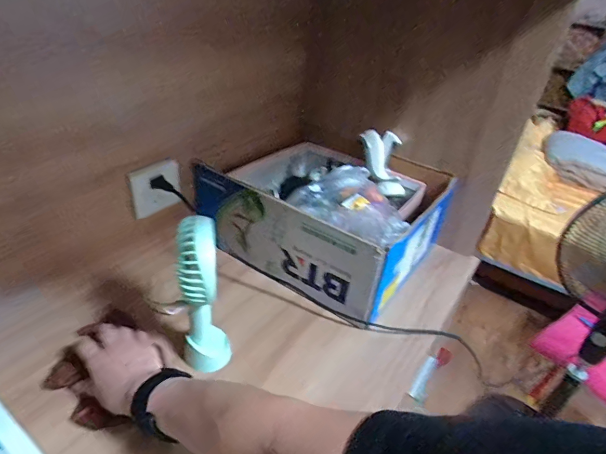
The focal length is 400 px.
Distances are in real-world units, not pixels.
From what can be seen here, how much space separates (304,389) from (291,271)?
7.16 inches

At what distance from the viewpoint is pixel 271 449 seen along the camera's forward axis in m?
0.296

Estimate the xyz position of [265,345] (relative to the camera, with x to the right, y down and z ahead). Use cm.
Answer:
(-5.9, 18.5, 62.3)

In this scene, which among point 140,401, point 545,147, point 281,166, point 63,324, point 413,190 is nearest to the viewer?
point 140,401

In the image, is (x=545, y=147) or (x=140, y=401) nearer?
(x=140, y=401)

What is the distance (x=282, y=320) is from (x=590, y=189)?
2.054 m

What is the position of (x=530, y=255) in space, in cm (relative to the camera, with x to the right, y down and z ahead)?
(102.2, 13.0, 179.7)

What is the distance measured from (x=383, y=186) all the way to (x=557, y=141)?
198.4 cm

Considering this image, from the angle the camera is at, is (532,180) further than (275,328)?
Yes

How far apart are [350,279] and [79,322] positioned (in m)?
0.410

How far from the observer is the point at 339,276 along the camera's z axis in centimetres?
60.9

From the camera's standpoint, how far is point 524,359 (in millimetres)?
1660

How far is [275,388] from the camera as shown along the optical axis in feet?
1.966

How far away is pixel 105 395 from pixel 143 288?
0.840ft

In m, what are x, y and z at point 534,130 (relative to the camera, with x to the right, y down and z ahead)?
(1.365, -0.571, 2.357)

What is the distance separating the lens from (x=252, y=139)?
0.964m

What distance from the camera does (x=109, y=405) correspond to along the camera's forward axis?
0.435 meters

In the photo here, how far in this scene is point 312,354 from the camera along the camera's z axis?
623mm

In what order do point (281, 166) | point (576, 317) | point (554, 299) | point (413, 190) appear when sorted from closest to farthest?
point (413, 190) < point (281, 166) < point (576, 317) < point (554, 299)

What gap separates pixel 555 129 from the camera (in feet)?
7.727

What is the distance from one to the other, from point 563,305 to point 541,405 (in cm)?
59.5

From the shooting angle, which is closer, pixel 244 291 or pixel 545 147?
pixel 244 291

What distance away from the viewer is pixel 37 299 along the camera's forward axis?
568 millimetres
